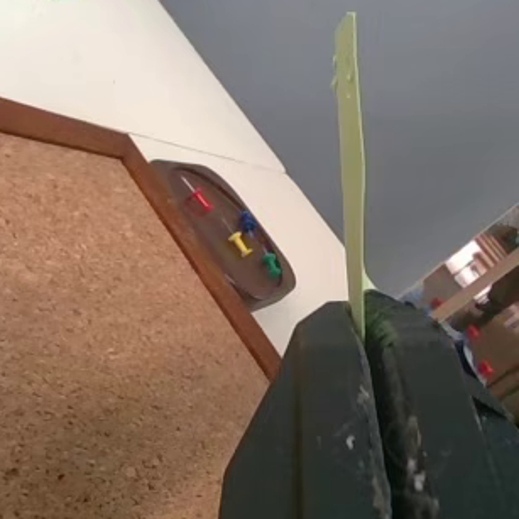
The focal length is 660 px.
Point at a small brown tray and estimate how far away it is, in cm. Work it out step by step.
Position in the image: (171, 178)
Endpoints: (172, 161), (280, 300)
Apparent size = √((280 - 172)² + (300 - 161)²) = 176 px
True size ≈ 9.3 cm
Distance = focal length · true size / apparent size = 660 · 9.3 / 176 = 34.9 cm
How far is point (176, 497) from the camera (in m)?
0.179
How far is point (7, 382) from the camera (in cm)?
15.9
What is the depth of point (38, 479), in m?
0.148
